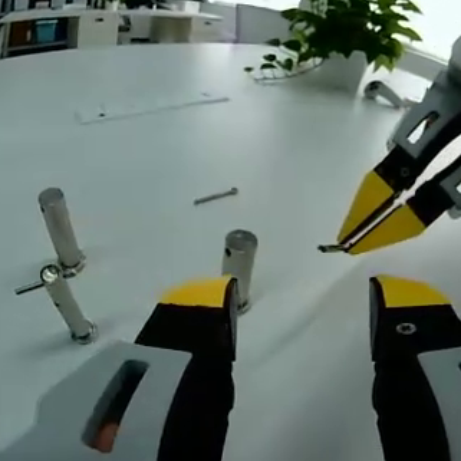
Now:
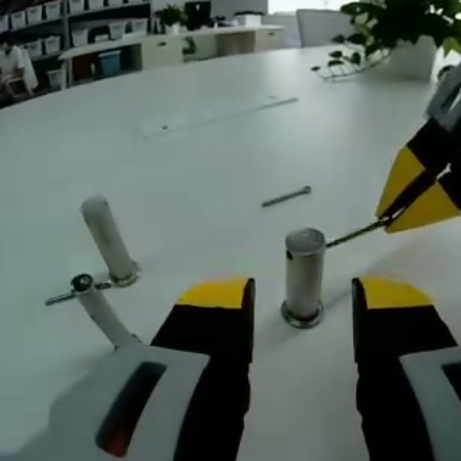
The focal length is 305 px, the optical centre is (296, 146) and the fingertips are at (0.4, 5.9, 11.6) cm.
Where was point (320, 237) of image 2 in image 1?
[253, 238]
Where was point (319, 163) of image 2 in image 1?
[247, 166]
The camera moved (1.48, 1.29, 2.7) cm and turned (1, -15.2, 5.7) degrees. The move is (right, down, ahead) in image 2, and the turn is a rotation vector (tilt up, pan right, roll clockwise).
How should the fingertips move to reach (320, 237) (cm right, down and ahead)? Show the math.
Same point in image 1: (253, 238)
Lens distortion: too large to triangulate
Depth by eye ≈ 14.4 cm
Right of the camera = (x − centre x) × depth ÷ focal length = (320 − 296) × 14.4 ÷ 305 = 1.1 cm
Down from the camera = (y − centre y) × depth ÷ focal length = (237 − 146) × 14.4 ÷ 305 = 4.3 cm
Offset = (right, down, depth) − fingertips = (1.1, 4.3, 14.4) − (0.4, 5.9, 11.6) = (0.7, -1.6, 2.8) cm
Between the fingers? no
